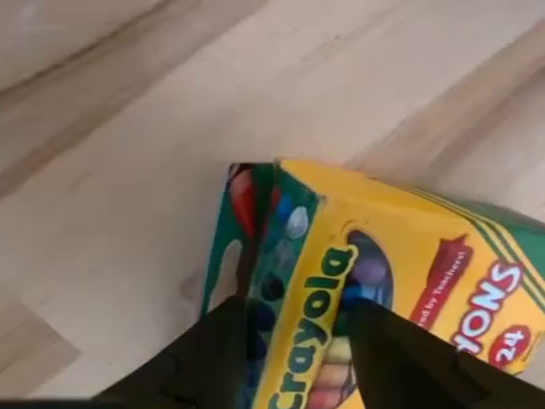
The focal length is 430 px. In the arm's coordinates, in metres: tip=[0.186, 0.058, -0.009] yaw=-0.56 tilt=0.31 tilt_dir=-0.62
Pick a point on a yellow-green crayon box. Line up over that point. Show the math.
Yellow-green crayon box: pixel (404, 300)
Going straight down, the gripper lands at: (300, 319)
Error right in the picture ≈ 0.021 m
Error up in the picture ≈ 0.007 m
Picture right, in the arm's axes = (cos(yaw), sin(yaw)) = (cos(-0.56), sin(-0.56)) = (0.847, -0.531)
Picture up, in the arm's axes = (-sin(yaw), cos(yaw)) = (0.531, 0.847)
Move = error right × picture right + error up × picture up = 0.021 × (0.847, -0.531) + 0.007 × (0.531, 0.847) = (0.022, -0.005) m
Goal = tip + move = (0.186, 0.058) + (0.022, -0.005) = (0.208, 0.053) m
Length of the move = √(0.022² + (-0.005)²) = 0.023 m
Lined up to begin with (within 0.02 m)? 0.023 ≥ 0.02, so no
